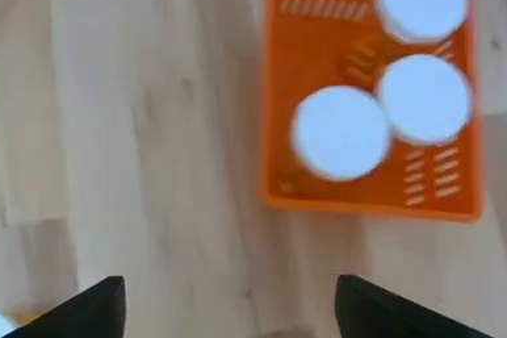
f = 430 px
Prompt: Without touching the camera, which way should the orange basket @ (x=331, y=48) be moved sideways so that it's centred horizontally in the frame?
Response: Left

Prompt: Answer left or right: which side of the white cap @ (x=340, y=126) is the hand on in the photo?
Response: Left

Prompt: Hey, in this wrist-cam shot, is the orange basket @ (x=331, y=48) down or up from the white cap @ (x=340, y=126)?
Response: Up

